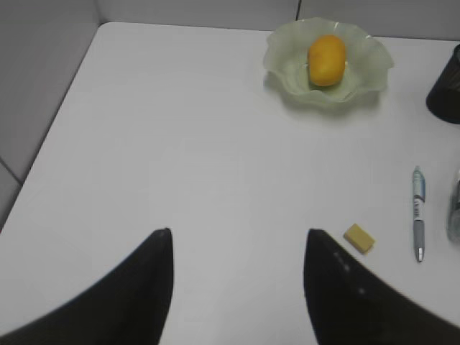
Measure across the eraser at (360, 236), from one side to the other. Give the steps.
Actual span: about 2.4 cm
Opposite edges: (353, 245), (365, 231)
Span in pixels = sqrt((365 - 353)^2 + (245 - 231)^2) = 18 px
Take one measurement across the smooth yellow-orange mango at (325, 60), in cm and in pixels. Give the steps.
Actual span: about 6.0 cm
Opposite edges: (308, 60), (345, 60)
Span in pixels = 345 - 308 = 37 px
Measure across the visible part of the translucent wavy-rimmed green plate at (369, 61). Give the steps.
Actual span: about 20.8 cm
Opposite edges: (264, 60), (392, 60)
Span in pixels = 392 - 264 = 128 px
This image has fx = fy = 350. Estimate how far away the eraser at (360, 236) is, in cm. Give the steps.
Depth = focal length * actual span / span in pixels = 350 * 2.4 / 18 = 46.7 cm
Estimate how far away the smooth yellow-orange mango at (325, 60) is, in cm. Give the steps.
Depth = focal length * actual span / span in pixels = 350 * 6.0 / 37 = 56.8 cm
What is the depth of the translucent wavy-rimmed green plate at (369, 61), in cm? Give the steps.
Depth = focal length * actual span / span in pixels = 350 * 20.8 / 128 = 56.9 cm
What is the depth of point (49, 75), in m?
0.55
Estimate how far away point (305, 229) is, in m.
0.46
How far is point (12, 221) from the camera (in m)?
0.46
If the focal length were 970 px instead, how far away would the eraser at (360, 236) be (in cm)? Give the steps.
Depth = focal length * actual span / span in pixels = 970 * 2.4 / 18 = 129.3 cm
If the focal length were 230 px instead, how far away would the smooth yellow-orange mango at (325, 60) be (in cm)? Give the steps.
Depth = focal length * actual span / span in pixels = 230 * 6.0 / 37 = 37.3 cm
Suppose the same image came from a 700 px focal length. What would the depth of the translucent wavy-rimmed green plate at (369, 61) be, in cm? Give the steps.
Depth = focal length * actual span / span in pixels = 700 * 20.8 / 128 = 113.8 cm
